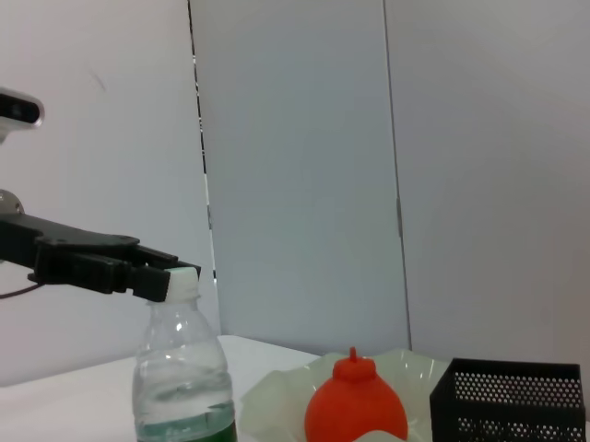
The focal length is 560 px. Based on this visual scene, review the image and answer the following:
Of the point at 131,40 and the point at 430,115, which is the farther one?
the point at 131,40

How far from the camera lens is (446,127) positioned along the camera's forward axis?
0.625 m

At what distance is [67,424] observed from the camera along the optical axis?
0.605 metres

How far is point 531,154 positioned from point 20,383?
0.713 meters

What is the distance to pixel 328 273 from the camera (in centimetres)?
78.6

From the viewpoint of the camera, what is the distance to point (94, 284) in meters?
0.373

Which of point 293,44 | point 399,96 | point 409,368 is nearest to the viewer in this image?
point 409,368

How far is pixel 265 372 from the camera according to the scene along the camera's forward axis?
735 mm

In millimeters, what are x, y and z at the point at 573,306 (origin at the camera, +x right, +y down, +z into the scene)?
(264, 81, 545)

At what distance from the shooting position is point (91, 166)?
841mm

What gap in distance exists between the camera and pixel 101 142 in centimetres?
85.0

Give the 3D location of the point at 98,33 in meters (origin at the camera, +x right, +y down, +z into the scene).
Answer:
(-0.306, -0.285, 0.849)

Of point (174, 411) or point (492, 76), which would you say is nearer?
point (174, 411)

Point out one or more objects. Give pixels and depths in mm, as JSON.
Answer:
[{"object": "bottle", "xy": [179, 381], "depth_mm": 409}]

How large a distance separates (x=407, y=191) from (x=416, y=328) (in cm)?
16.9

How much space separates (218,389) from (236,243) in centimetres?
52.0

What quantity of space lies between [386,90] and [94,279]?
43.8 cm

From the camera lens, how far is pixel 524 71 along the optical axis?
557 millimetres
